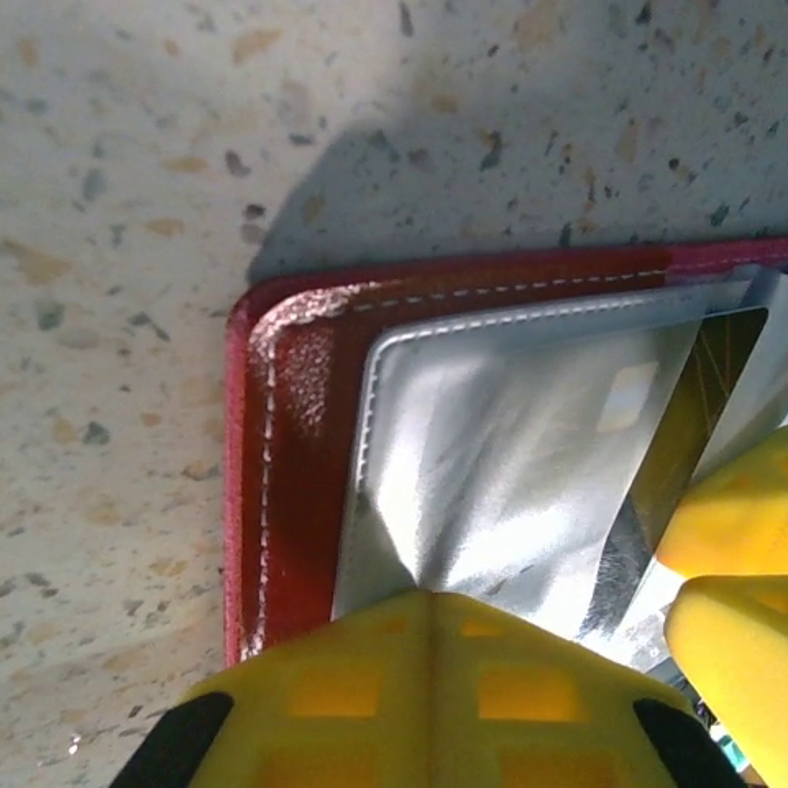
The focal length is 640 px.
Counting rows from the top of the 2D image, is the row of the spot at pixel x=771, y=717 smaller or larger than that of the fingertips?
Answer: The row number is larger for the spot at pixel x=771, y=717.
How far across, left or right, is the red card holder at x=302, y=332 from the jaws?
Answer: Around 1.2 cm left.
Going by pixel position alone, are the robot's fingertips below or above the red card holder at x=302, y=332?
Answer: The robot's fingertips appear below the red card holder at x=302, y=332 in the 2D image.
